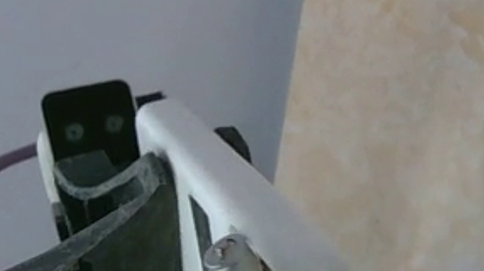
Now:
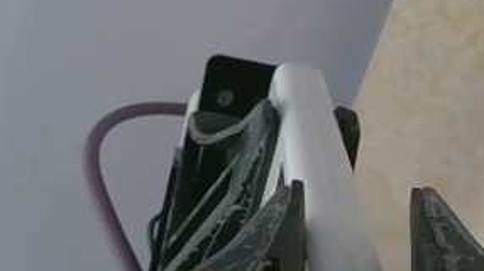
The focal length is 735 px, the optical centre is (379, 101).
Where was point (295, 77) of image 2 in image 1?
moved
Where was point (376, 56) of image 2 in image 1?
[301, 40]
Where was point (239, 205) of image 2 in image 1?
moved
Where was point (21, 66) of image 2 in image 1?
out of view
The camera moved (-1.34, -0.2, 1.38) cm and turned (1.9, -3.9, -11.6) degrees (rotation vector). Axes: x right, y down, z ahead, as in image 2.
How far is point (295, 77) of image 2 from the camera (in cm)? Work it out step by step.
Same point in image 1: it moved, so can't triangulate
Estimated depth ~ 22.6 cm
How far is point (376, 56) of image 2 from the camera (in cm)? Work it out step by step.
Same point in image 1: (301, 40)
Lens distortion: small
Without the rotation = (301, 40) rotated by (-1.9, 3.9, 11.6) degrees = (362, 55)
Shift in x = 362 - 376 = -14 px
Pixels from centre = 362 - 379 = -17 px
Depth = (focal length * move right - pixels from centre * move ahead) / shift = (735 * (-1.34) - (-17) * 1.38) / (-14) = (-984.9 - (-23.46)) / (-14) = -961.44 / (-14) = 68.7 cm
